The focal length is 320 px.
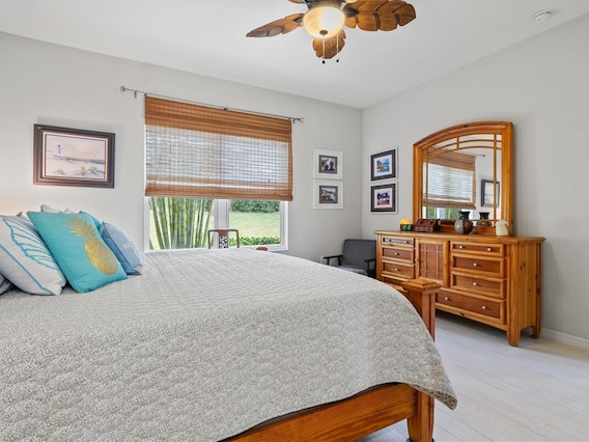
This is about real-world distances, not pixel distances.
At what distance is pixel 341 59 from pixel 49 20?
2608 millimetres

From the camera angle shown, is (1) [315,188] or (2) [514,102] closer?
(2) [514,102]

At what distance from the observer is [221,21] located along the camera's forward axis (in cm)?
263

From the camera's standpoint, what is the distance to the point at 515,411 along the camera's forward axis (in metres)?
1.72

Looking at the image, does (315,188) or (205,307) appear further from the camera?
(315,188)

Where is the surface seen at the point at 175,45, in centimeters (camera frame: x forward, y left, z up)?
(298, 113, 166)

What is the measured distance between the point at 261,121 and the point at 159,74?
1.24 metres

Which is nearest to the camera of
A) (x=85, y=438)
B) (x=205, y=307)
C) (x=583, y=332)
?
(x=85, y=438)

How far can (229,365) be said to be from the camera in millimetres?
984

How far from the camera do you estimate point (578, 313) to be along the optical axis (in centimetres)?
263

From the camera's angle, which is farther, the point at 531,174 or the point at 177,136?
the point at 177,136

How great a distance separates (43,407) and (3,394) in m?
0.09

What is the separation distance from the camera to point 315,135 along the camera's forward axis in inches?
172

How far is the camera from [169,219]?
11.7ft

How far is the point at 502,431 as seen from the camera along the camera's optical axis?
1561 millimetres

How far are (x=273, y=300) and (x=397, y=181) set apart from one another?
351 centimetres

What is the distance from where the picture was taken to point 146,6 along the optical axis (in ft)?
7.96

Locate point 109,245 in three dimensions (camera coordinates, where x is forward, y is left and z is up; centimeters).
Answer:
(163, 96, -13)

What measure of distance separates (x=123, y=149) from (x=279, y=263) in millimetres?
2300

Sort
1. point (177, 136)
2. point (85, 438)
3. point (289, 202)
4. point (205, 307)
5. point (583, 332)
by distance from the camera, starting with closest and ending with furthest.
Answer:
1. point (85, 438)
2. point (205, 307)
3. point (583, 332)
4. point (177, 136)
5. point (289, 202)

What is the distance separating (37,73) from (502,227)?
14.9ft

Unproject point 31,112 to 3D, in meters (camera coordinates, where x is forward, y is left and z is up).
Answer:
(2.89, 2.43, 1.00)

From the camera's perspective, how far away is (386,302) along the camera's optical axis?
1.32m
